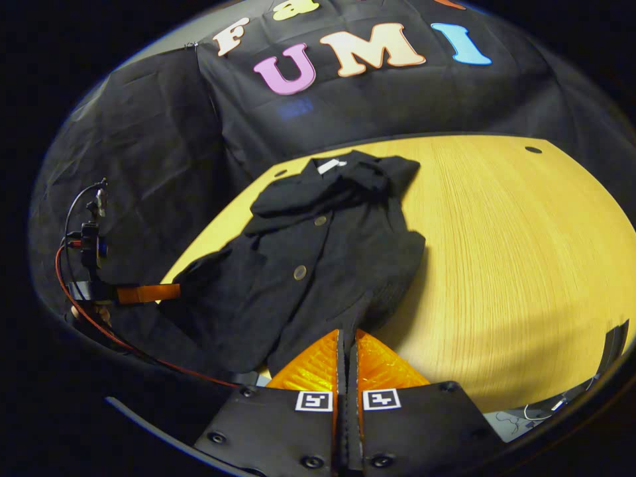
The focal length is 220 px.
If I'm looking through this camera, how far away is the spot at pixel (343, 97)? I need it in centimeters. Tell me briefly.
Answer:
The distance from the camera to the spot at pixel (343, 97) is 72.7 centimeters.
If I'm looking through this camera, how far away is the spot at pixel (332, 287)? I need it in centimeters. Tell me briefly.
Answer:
The distance from the camera to the spot at pixel (332, 287) is 25.3 centimeters.
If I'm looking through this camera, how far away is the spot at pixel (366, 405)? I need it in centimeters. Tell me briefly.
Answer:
The distance from the camera to the spot at pixel (366, 405) is 5.3 centimeters.
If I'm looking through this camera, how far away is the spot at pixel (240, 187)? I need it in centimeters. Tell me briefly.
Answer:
The distance from the camera to the spot at pixel (240, 187) is 113.6 centimeters.
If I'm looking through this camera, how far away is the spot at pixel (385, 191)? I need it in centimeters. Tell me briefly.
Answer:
The distance from the camera to the spot at pixel (385, 191) is 36.8 centimeters.
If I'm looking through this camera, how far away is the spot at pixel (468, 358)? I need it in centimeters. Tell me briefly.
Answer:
The distance from the camera to the spot at pixel (468, 358) is 13.2 centimeters.
